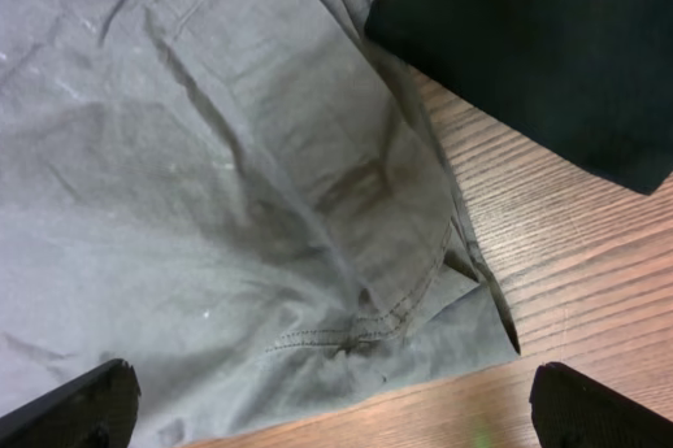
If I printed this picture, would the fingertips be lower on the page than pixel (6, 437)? No.
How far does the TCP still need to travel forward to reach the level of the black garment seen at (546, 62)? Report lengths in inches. 4.2 in.
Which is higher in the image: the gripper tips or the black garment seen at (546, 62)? The black garment seen at (546, 62) is higher in the image.
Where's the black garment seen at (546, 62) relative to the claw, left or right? Looks like right.
